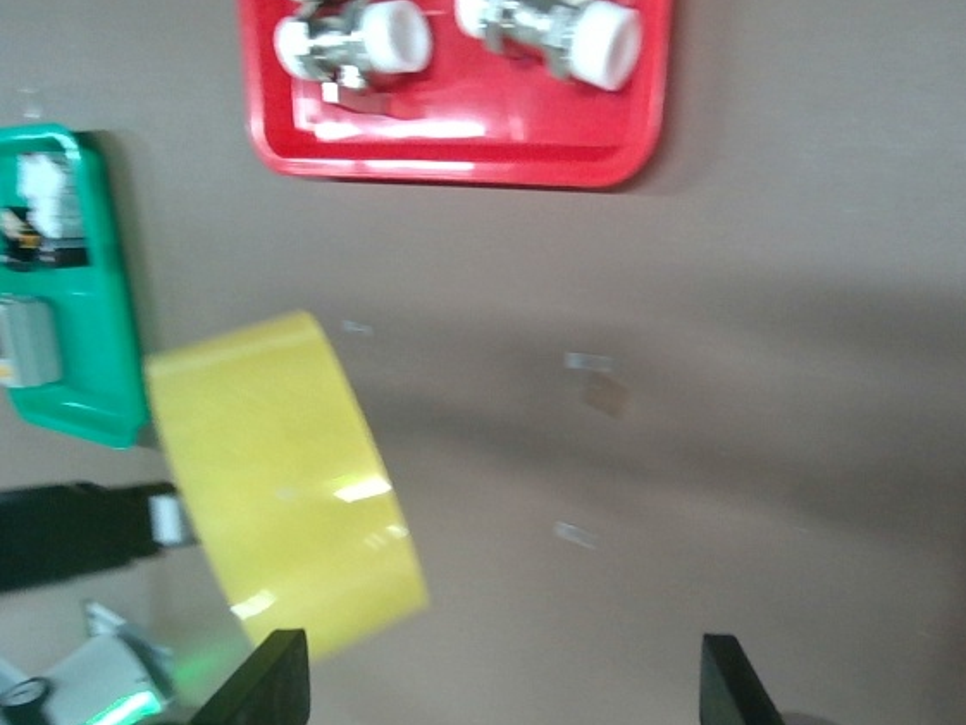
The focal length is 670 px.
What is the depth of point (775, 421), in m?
0.40
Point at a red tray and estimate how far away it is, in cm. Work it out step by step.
Position in the image: (484, 117)
Edges: (455, 23), (455, 181)
Apparent size = 181 - 23 = 158 px
Physical size ≈ 10.3 cm
Distance = focal length · physical size / apparent size = 670 · 10.3 / 158 = 43.7 cm
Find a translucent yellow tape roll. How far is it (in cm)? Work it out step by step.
Position in the image: (266, 436)
Edges: (225, 336), (348, 643)
Apparent size = √((348 - 225)² + (643 - 336)²) = 331 px
Physical size ≈ 11.5 cm
Distance = focal length · physical size / apparent size = 670 · 11.5 / 331 = 23.3 cm
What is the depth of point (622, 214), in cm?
41.1
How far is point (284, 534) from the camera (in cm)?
21.0
